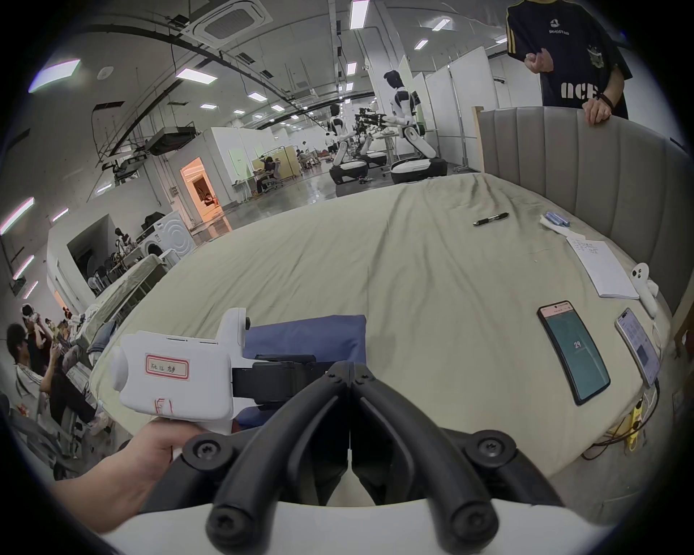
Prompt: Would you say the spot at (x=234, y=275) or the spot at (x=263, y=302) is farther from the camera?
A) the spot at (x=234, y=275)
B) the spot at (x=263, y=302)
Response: A) the spot at (x=234, y=275)

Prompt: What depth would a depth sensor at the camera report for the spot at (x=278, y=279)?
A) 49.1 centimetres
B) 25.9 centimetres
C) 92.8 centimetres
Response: A) 49.1 centimetres

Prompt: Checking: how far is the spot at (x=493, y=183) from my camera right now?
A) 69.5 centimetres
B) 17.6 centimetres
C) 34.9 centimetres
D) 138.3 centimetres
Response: A) 69.5 centimetres

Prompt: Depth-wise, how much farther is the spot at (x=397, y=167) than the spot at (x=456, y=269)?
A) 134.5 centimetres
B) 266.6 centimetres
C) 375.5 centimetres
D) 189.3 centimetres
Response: D) 189.3 centimetres

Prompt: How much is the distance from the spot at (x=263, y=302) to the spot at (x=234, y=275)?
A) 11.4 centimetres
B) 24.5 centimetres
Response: B) 24.5 centimetres

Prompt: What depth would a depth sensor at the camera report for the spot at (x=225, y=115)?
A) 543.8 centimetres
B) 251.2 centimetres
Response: A) 543.8 centimetres

